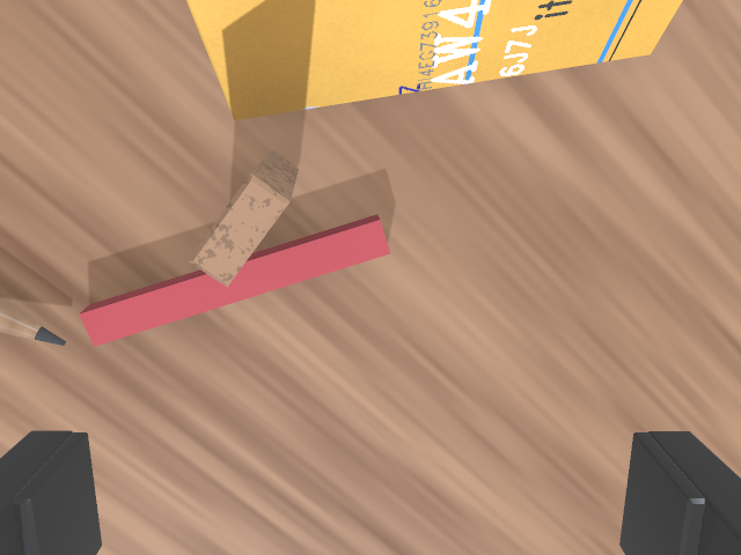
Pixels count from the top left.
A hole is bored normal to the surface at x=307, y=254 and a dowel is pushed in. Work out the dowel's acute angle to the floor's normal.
0°

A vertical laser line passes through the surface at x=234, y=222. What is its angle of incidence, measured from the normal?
0°

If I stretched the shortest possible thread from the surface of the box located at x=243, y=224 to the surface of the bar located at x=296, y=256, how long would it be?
0.6 cm

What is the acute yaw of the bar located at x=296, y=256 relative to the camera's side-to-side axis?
17°

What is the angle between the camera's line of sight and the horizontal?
73°

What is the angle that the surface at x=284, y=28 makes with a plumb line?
36°

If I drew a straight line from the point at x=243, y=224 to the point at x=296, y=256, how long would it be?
5.1 cm

